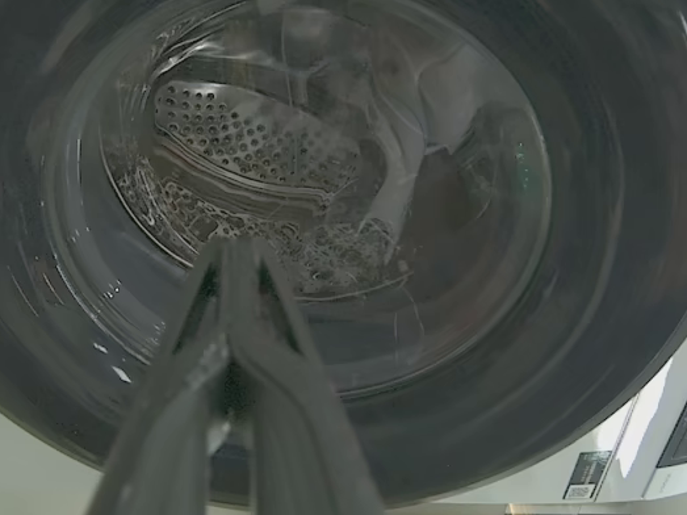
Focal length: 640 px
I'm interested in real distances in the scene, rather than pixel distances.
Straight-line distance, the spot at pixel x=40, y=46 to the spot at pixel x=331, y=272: 22.9 centimeters.
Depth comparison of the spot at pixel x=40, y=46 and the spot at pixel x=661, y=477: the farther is the spot at pixel x=661, y=477.
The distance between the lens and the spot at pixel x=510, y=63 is 31.5 centimeters.
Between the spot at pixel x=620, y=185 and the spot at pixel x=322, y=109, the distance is 15.6 centimeters.
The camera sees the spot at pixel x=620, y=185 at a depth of 34.0 centimeters.
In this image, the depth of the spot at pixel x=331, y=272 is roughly 43.2 centimeters.
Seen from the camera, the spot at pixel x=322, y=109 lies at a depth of 36.5 centimeters.
